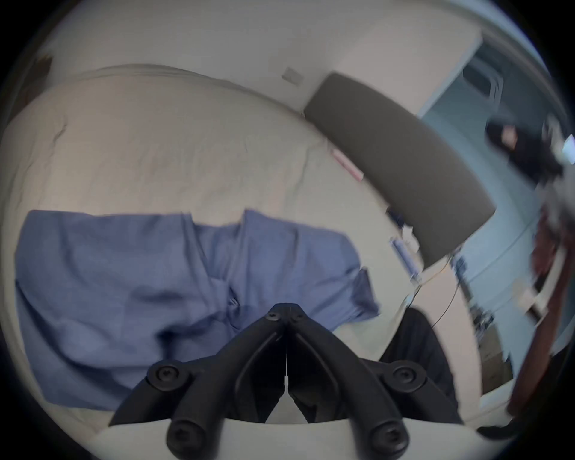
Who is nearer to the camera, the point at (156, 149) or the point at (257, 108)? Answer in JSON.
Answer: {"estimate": "point at (156, 149)"}
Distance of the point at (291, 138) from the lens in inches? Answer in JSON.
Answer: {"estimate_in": 22.8}
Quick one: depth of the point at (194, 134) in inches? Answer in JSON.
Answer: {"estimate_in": 10.7}
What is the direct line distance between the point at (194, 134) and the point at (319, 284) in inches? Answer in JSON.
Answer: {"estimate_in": 13.8}
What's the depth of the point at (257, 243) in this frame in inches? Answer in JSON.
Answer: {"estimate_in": 7.8}
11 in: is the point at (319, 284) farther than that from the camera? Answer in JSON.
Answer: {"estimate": false}
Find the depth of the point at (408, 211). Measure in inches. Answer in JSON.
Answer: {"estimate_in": 29.0}
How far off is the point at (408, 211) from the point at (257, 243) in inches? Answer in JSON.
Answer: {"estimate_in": 33.8}
